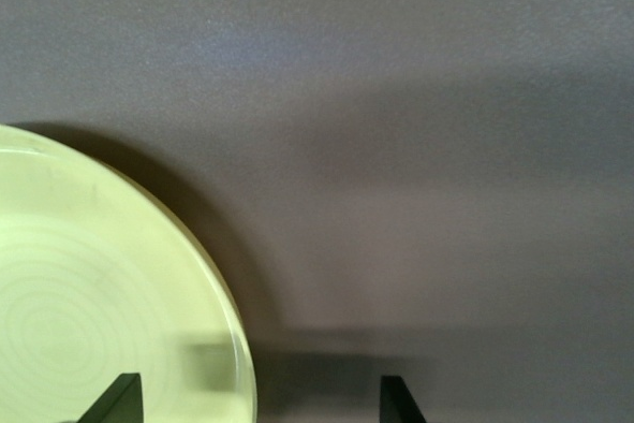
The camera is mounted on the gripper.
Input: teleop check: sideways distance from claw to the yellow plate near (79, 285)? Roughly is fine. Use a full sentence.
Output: Measured left/right from the fingertips, the yellow plate near (79, 285) sits 71 mm left.
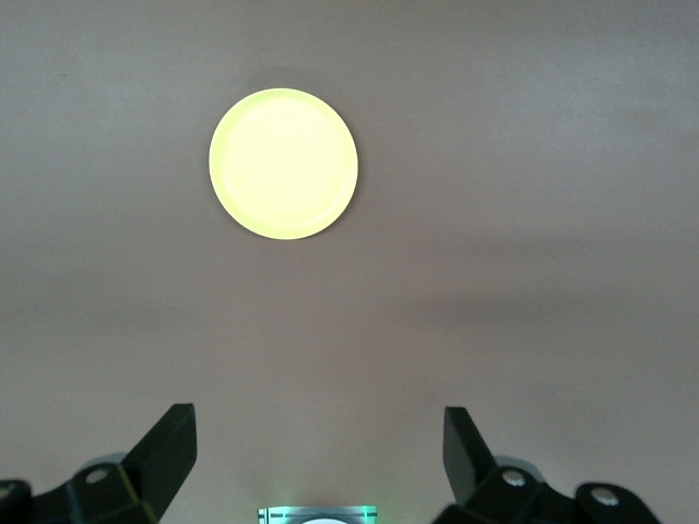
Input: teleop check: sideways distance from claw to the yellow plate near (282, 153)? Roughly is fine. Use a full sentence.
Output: Measured left/right from the fingertips, the yellow plate near (282, 153) sits 74 mm left.
